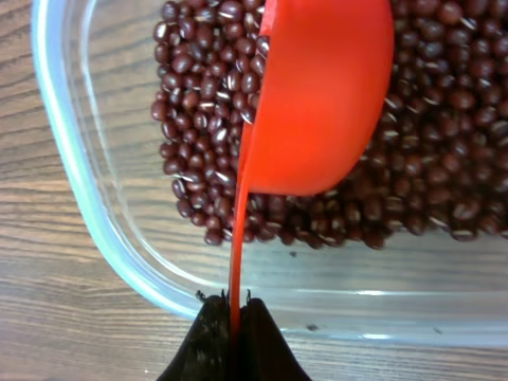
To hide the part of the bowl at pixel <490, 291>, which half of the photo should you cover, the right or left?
right

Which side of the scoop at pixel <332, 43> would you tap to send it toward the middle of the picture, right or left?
right

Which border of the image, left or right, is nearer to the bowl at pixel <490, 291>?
right

